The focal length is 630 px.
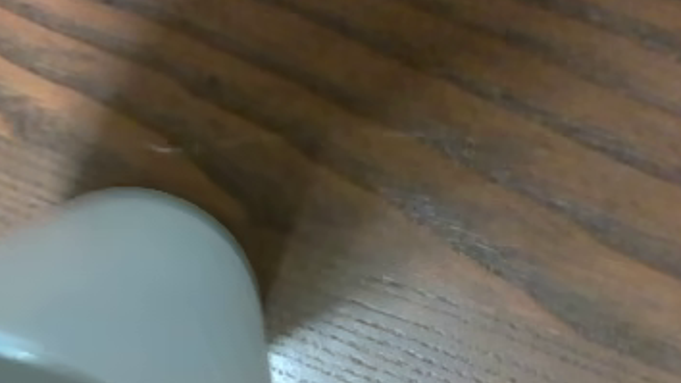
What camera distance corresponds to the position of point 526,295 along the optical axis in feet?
0.46

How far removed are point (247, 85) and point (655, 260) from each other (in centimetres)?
9.3

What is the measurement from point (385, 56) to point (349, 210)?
33 millimetres

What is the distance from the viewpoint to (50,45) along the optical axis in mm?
137

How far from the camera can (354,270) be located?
0.469 ft

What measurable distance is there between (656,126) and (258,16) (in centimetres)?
8.3

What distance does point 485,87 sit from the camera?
0.435 ft

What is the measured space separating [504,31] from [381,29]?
24 millimetres

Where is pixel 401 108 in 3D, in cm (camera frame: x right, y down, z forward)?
(1.2, -1.7, 13.5)

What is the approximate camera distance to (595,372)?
14.4 cm

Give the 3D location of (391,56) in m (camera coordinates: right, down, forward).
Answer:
(0.010, -0.027, 0.132)

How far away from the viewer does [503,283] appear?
0.14 metres

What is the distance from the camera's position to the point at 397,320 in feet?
0.47

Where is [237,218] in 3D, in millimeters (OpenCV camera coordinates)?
(-24, 6, 142)

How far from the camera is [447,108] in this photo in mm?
134

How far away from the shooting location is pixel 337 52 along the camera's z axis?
13.3cm

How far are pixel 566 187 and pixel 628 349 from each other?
39 mm
